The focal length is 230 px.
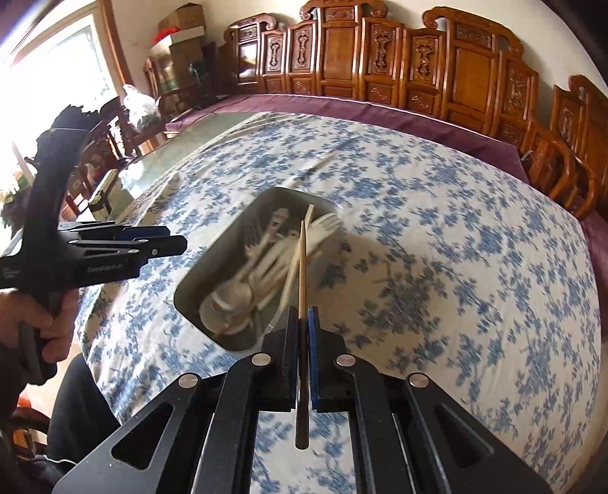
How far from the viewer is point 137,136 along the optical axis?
1.236 m

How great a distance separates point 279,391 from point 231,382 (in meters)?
0.016

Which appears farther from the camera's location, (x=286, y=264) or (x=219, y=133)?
(x=219, y=133)

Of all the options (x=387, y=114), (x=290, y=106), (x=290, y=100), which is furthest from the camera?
(x=290, y=100)

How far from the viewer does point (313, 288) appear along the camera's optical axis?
0.871 ft

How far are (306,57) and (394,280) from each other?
1.399 metres

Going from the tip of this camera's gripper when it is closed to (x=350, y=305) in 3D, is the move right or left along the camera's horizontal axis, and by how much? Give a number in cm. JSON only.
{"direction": "right", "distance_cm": 5.3}

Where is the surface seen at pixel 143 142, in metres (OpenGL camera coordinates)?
(-1.187, 0.853, -1.295)

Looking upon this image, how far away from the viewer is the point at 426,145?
45.5 cm

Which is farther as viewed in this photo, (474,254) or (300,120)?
(300,120)

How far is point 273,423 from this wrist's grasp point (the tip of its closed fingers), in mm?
142

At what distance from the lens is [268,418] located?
189mm

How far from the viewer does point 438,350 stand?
0.207 metres

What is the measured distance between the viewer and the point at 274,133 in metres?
0.552

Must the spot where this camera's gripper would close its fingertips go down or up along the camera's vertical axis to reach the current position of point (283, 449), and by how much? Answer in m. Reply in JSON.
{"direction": "down", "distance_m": 0.149}

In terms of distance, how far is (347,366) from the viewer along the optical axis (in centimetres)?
7.6

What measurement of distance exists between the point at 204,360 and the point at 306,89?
1440mm

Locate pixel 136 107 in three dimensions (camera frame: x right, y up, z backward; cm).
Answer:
(-128.7, 115.5, -119.1)

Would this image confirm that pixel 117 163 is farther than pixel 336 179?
Yes

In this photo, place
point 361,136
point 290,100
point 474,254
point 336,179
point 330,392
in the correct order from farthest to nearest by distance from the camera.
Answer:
point 290,100
point 361,136
point 336,179
point 474,254
point 330,392

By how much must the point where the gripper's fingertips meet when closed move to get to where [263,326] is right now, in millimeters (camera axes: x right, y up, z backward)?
(-45, -41, -120)

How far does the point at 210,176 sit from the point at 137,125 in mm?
1503

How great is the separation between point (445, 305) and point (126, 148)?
1.728m

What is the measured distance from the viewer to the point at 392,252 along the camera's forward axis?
291 millimetres

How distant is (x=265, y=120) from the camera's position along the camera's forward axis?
0.623 m

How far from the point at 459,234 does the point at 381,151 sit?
25.2 centimetres

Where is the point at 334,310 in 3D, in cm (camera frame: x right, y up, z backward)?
(3.5, -6.0, -25.4)
